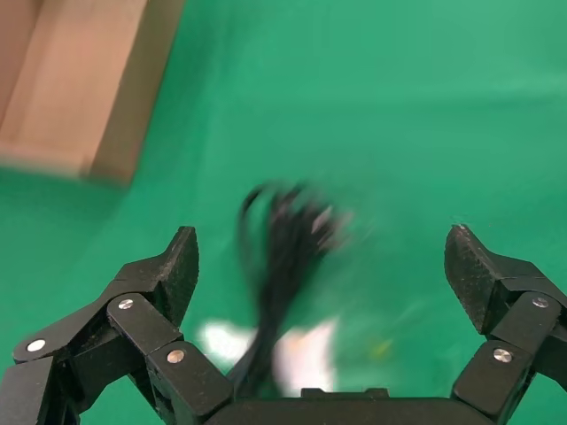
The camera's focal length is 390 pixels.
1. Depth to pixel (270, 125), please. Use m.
Approx. 0.393 metres.
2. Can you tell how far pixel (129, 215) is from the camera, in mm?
Approx. 408 millimetres.
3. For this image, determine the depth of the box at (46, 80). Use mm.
Approx. 465 millimetres.
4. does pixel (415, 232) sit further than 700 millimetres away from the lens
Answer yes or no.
No.
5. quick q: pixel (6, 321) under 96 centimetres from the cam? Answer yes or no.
Yes.
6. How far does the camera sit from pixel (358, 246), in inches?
Approx. 13.5 inches.
